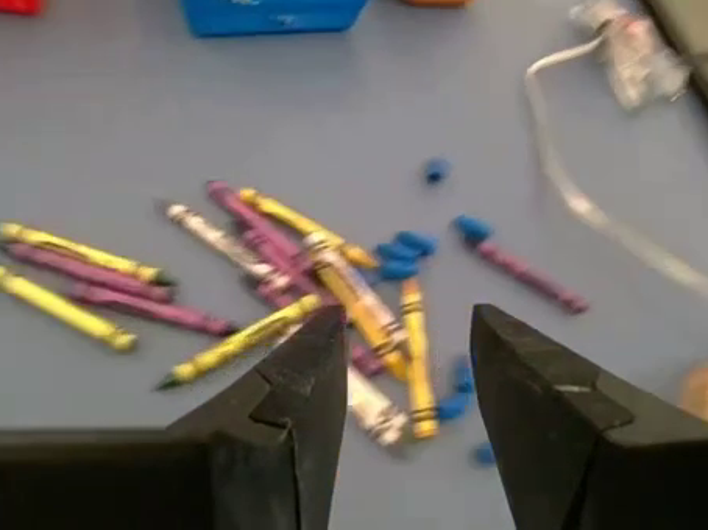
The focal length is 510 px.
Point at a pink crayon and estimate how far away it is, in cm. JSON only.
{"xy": [189, 318], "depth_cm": 26.0}
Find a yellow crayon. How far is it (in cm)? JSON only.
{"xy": [16, 286], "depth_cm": 24.5}
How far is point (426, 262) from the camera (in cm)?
32.0
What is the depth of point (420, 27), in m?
0.44
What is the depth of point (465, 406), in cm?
27.5
